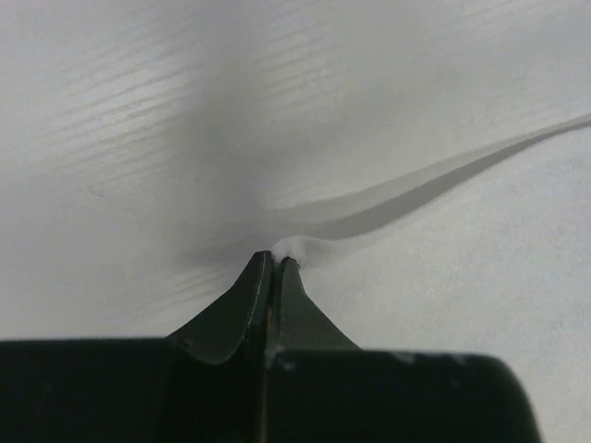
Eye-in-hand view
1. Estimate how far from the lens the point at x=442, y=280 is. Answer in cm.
18.1cm
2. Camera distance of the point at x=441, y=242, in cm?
17.5cm
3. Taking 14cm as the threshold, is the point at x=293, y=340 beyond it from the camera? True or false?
False
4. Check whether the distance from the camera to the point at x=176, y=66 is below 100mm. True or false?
False
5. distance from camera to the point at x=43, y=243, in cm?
15.0cm
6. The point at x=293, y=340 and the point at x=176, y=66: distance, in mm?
102mm
